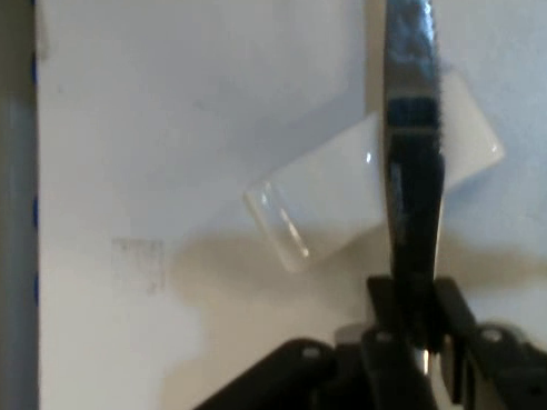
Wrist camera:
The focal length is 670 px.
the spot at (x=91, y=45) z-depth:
23.6 cm
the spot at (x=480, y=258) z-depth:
20.8 cm
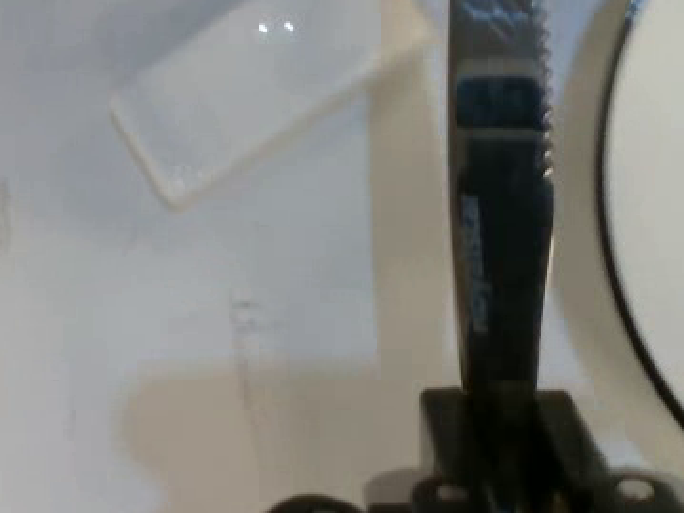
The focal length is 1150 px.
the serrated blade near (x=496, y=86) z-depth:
16.3 cm
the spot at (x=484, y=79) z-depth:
16.3 cm
